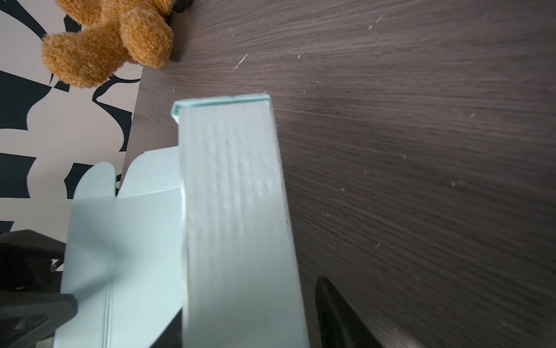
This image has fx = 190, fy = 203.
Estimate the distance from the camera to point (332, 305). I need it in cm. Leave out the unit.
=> 7
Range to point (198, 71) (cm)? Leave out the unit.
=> 29
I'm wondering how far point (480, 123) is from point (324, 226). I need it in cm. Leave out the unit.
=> 9
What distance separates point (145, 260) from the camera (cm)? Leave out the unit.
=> 17
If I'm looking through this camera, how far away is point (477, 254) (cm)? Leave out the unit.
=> 9
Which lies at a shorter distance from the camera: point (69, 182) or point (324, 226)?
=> point (324, 226)
